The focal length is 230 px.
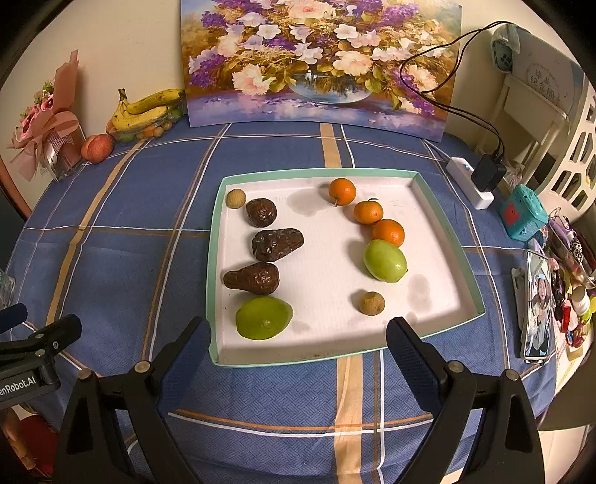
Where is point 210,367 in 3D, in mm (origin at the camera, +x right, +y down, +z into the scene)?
(-83, 108, 189)

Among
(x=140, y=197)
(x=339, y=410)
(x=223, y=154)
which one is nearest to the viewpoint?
(x=339, y=410)

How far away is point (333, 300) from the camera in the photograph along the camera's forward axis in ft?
0.75

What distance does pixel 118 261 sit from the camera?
243 millimetres

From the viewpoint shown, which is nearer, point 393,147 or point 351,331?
point 351,331

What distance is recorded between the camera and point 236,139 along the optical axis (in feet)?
1.25

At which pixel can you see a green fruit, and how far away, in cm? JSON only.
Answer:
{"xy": [263, 317], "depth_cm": 18.9}

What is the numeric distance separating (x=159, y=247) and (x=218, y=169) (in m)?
0.16

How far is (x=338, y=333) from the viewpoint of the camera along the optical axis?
0.21 m

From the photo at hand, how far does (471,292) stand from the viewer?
0.21 metres

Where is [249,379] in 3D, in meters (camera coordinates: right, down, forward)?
(-0.044, 0.115, 0.187)

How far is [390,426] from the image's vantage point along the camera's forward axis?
0.523 ft

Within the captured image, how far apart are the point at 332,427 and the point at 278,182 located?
29.6 centimetres

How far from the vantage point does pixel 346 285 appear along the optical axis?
237mm

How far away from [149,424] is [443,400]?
0.09 meters

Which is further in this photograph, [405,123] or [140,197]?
[405,123]

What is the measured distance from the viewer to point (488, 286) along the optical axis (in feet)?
0.78

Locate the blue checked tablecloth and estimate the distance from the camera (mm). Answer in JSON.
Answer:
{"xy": [283, 395], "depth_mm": 180}

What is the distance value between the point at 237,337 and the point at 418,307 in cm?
19.4
